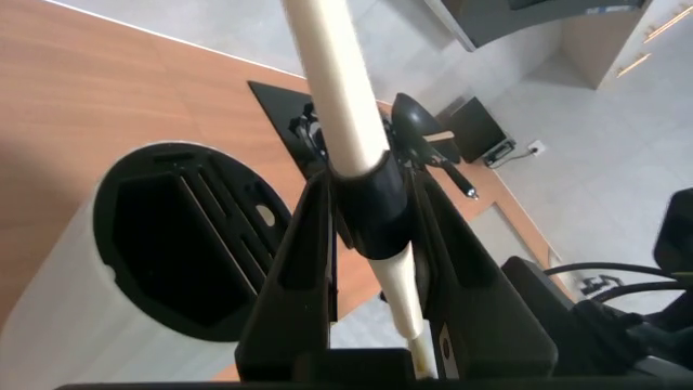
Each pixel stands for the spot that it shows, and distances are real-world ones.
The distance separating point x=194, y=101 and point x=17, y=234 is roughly 37.1 cm.
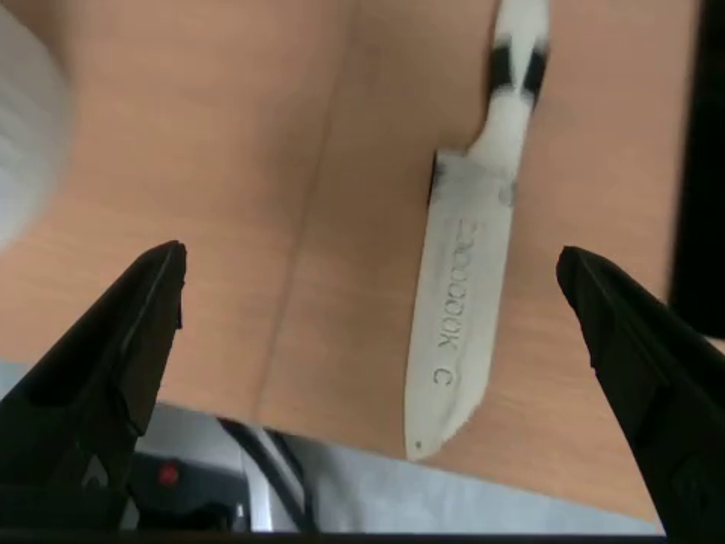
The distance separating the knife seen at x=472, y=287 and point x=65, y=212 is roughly 23.9 cm.
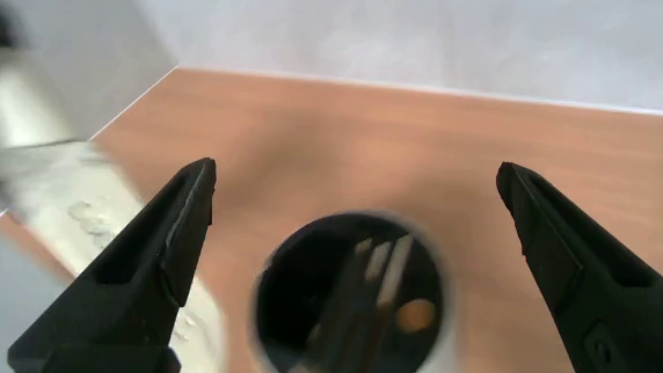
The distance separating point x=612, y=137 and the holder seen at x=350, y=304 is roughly 53.3 cm.
